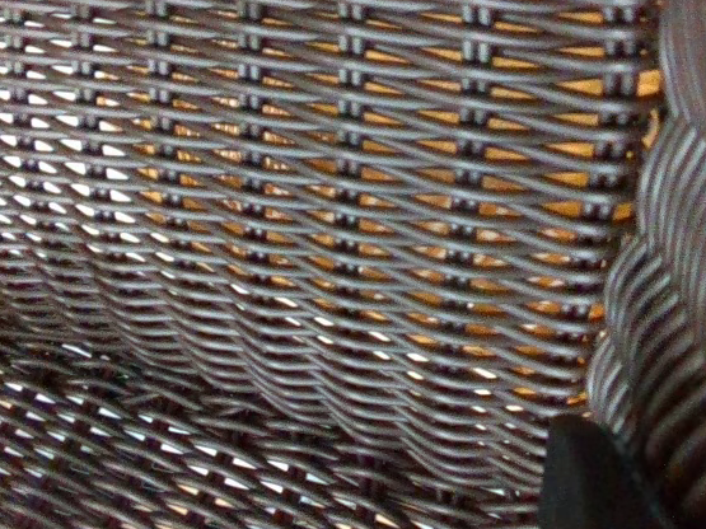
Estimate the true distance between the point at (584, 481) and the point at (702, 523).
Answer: 25 mm or so.
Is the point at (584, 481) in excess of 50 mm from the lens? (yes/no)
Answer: Yes.
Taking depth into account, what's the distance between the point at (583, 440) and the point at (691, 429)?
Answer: Roughly 18 mm in a straight line.
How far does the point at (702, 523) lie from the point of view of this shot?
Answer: 114 mm, roughly.
